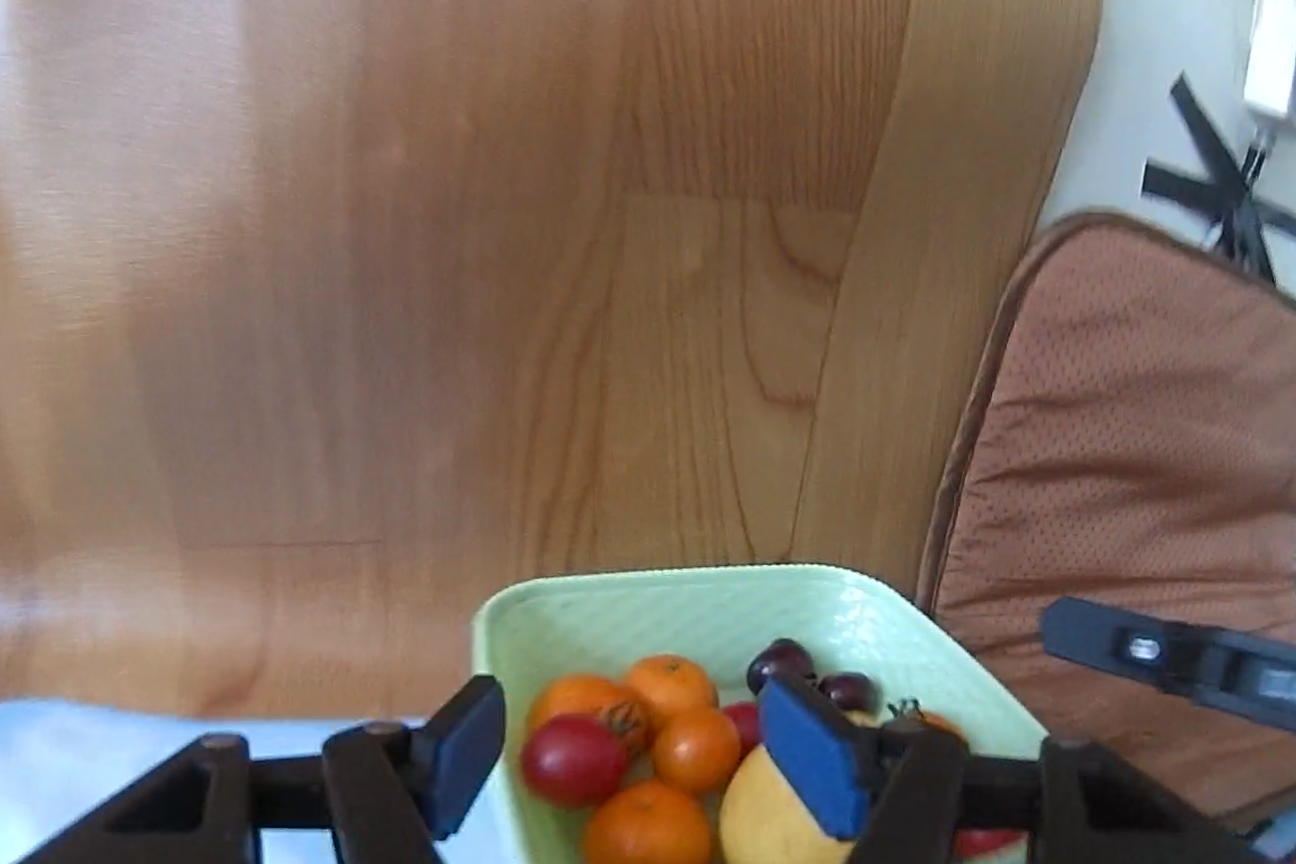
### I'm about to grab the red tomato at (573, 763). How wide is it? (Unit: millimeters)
30 millimeters

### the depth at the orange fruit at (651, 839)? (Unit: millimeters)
194 millimeters

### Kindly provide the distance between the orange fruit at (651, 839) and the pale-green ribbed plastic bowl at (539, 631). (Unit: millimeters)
105 millimeters

